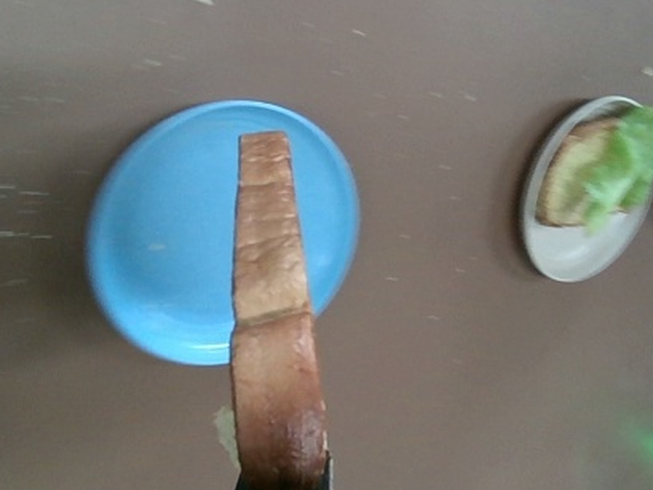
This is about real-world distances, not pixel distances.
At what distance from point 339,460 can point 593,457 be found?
0.48m

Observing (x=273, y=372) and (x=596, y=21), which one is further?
(x=596, y=21)

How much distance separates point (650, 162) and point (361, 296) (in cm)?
34.1

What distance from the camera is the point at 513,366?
0.71 metres

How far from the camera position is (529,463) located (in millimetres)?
804

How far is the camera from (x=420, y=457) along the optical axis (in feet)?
2.23

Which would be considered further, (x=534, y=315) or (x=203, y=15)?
(x=534, y=315)

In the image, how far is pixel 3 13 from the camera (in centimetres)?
34.6

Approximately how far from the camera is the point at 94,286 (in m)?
0.43

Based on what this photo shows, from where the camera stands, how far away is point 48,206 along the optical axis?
393 mm

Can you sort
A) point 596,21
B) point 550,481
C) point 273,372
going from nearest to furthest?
point 273,372 < point 596,21 < point 550,481

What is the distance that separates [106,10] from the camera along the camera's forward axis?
1.222ft

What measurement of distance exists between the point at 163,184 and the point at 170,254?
5.2 cm

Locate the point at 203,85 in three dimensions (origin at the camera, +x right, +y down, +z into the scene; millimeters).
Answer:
(-83, -108, 418)

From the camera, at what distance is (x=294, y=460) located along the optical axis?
0.440ft

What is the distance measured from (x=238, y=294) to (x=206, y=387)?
0.37m

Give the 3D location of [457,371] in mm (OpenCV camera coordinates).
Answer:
(140, 135, 662)
